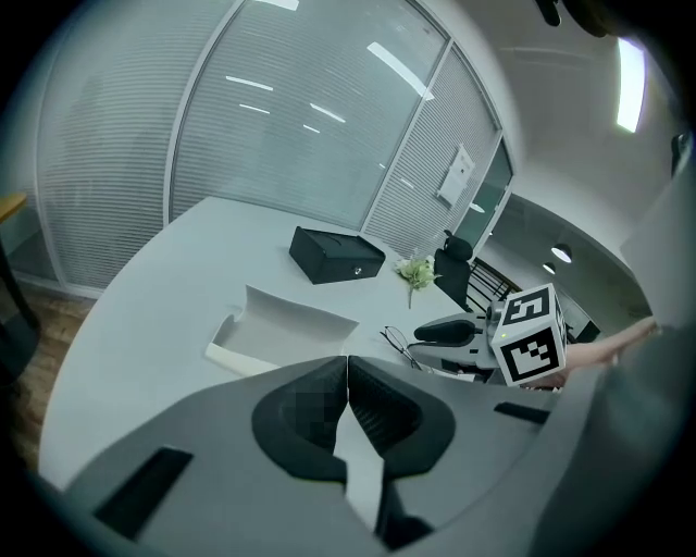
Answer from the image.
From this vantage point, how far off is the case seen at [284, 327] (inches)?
Roughly 9.3in.
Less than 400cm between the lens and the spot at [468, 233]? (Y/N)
Y.
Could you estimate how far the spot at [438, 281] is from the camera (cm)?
Roughly 94.4cm.
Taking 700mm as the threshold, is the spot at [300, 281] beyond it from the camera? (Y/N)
N.
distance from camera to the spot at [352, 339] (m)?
Roughly 0.277m.
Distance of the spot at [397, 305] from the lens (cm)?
Roughly 44.7cm.
